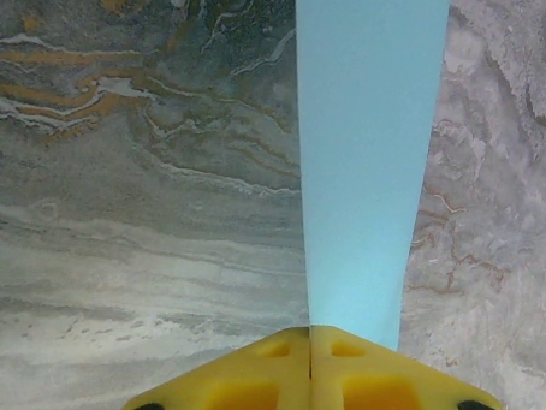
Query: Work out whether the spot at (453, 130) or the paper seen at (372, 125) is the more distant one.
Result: the spot at (453, 130)
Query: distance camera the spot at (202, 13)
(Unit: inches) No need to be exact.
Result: 4 inches
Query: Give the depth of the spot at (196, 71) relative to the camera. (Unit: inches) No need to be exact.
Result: 4 inches
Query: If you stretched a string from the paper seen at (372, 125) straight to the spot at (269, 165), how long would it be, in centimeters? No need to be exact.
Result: 3 centimeters
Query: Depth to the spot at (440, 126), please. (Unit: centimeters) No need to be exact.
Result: 16 centimeters
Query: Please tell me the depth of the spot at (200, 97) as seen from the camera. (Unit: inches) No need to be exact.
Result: 4 inches
